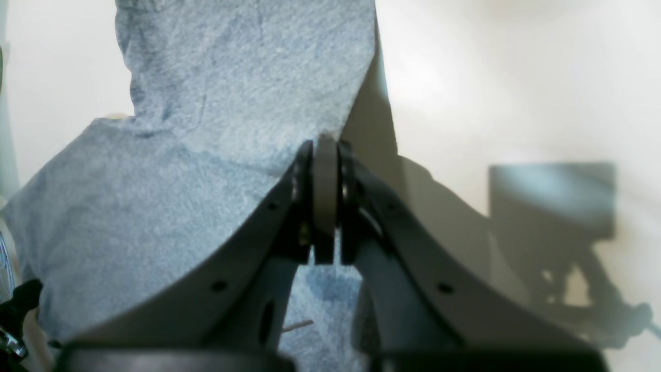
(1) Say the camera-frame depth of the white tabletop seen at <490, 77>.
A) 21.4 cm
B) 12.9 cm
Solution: B)
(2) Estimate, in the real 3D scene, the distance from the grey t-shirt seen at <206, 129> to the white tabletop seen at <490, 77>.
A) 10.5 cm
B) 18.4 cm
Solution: B)
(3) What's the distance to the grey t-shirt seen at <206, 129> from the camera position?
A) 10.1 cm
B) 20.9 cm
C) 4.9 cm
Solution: B)
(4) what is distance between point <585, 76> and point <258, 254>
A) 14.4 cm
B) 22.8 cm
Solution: A)
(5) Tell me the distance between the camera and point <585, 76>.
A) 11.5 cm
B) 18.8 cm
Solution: A)
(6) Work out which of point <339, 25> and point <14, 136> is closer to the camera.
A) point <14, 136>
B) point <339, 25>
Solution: B)
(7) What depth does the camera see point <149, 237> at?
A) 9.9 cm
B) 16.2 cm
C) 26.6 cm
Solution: C)
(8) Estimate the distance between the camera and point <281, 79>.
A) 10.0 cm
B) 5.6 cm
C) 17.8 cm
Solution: C)
